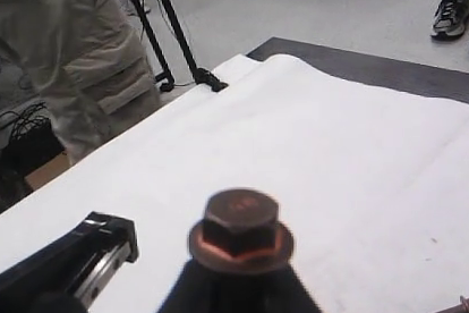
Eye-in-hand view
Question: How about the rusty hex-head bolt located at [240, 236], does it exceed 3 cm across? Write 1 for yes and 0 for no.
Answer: 0

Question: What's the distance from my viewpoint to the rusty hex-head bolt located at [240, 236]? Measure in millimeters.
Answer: 99

